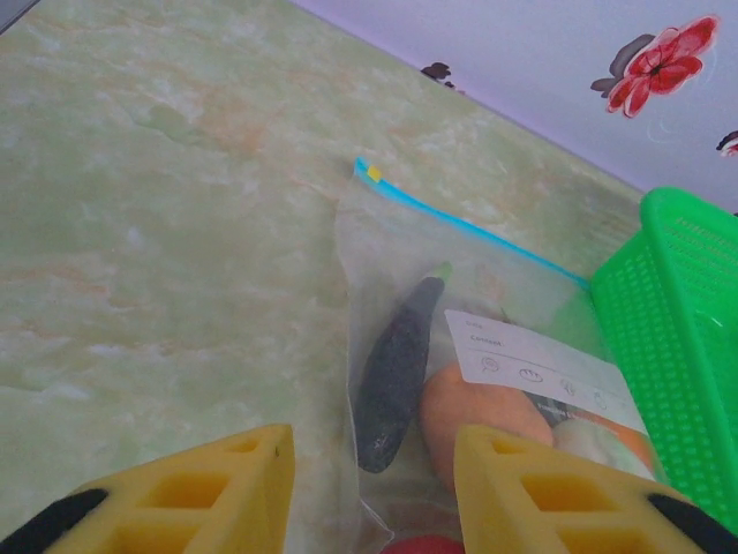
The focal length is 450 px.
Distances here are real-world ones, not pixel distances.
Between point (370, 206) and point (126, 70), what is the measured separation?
204 mm

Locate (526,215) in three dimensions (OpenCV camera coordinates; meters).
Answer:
(0.157, -0.061, 0.450)

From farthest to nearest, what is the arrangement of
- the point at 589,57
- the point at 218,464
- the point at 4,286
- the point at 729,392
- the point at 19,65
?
the point at 589,57 > the point at 729,392 > the point at 19,65 > the point at 4,286 > the point at 218,464

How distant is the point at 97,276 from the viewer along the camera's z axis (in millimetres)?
251

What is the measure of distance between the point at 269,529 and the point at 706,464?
31.6 centimetres

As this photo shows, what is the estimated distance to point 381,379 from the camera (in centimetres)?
27.5

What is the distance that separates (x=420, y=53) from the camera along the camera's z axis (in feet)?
1.665

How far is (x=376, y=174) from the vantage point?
38.5cm

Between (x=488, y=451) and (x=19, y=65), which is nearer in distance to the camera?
(x=488, y=451)

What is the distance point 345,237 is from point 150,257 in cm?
13.4

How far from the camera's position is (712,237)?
42.6 centimetres

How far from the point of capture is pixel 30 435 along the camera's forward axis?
0.206 meters

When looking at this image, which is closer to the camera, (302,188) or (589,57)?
(302,188)

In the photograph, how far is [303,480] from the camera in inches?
9.63

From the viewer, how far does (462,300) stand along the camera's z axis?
1.179 feet

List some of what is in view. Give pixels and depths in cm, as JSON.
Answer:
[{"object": "bag", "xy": [385, 260], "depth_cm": 34.5}]

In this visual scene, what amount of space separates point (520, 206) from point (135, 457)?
15.29 inches

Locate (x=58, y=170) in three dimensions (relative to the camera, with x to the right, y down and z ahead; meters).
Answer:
(-0.187, -0.064, 0.270)
